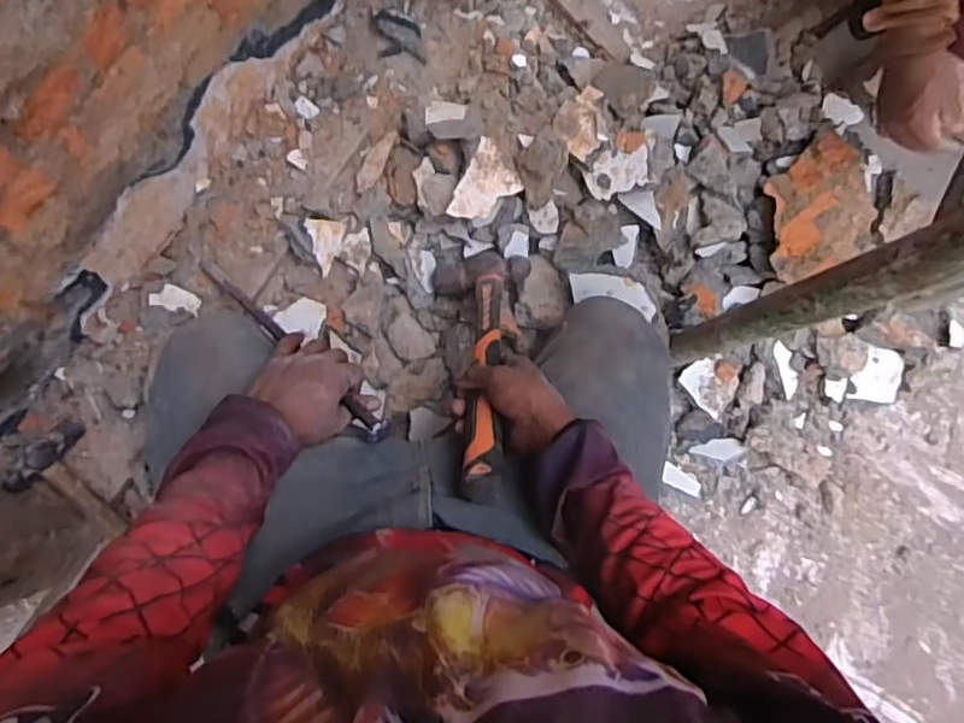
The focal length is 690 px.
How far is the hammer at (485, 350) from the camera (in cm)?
72.7
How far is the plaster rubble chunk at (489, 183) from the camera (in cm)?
83.1
